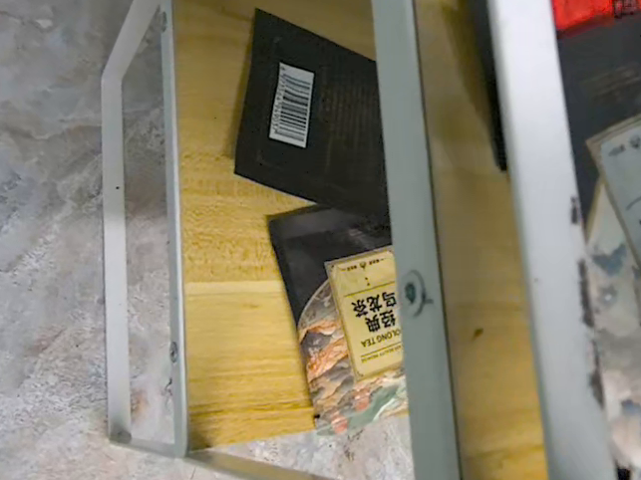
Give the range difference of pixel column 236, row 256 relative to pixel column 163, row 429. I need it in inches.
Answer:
-5.3
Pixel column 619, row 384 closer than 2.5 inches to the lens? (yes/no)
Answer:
No.
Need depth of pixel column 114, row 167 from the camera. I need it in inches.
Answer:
16.9
